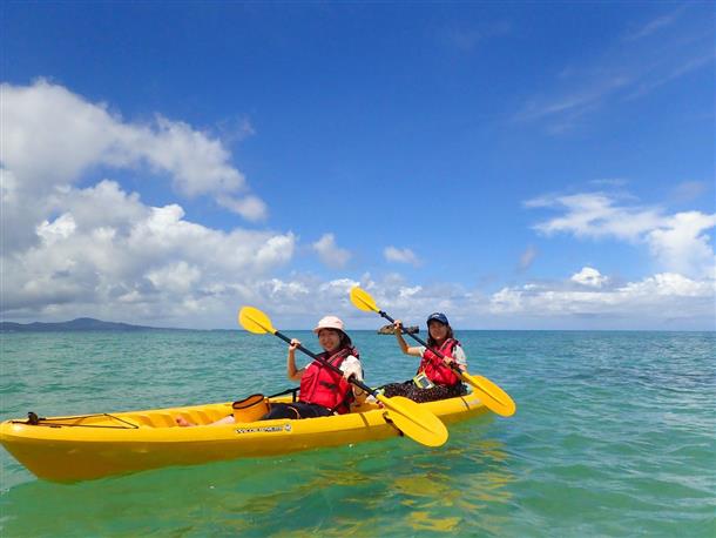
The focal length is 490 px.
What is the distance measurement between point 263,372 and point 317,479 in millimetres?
11361

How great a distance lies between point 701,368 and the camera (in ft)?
56.1

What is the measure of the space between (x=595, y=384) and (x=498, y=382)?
93.6 inches

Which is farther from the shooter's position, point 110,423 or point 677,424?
point 677,424

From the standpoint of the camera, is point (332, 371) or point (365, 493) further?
point (332, 371)

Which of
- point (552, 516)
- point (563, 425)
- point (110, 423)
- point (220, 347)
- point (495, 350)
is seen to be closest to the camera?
point (552, 516)

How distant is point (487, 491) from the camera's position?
4648 millimetres

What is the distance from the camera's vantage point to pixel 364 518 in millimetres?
4004

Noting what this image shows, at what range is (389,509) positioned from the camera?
4203 millimetres

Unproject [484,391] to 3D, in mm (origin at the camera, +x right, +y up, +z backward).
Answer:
(1916, -1862, -7387)

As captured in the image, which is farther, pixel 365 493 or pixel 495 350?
pixel 495 350

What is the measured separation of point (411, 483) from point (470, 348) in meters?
29.8

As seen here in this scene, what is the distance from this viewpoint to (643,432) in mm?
7062

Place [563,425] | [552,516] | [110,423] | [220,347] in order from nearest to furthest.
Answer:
[552,516], [110,423], [563,425], [220,347]

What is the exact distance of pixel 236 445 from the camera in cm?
505

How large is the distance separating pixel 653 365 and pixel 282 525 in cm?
1832

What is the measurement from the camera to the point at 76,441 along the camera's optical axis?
4.31 meters

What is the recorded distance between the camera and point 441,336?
25.5 ft

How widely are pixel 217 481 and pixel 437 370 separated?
4.06 meters

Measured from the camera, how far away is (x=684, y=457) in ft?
19.3

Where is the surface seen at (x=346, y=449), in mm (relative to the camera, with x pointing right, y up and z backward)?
(-133, -2143, -5785)

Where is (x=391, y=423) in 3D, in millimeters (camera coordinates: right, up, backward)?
(414, -1909, -6016)

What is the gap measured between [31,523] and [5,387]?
947cm
